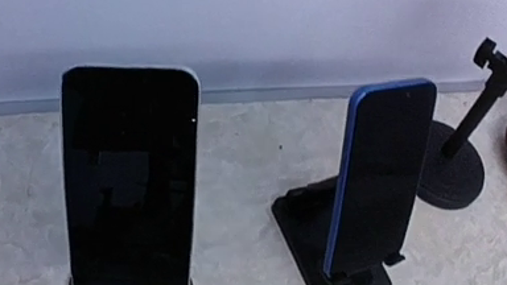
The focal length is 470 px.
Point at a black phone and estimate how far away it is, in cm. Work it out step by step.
Position in the image: (128, 116)
Edges: (64, 183), (194, 186)
Span in pixels = √((194 − 64)² + (186 − 183)²) = 130 px
Real span ≈ 7.0 cm
Depth = focal length × real span / span in pixels = 470 × 7.0 / 130 = 25.3 cm
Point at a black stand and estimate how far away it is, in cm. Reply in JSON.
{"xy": [453, 169], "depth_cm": 43.3}
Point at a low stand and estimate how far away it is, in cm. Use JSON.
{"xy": [304, 211], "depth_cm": 39.3}
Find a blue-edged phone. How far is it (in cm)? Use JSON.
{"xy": [388, 116], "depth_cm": 27.0}
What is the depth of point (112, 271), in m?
0.26
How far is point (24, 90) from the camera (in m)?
0.46
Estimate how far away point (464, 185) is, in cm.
42.4
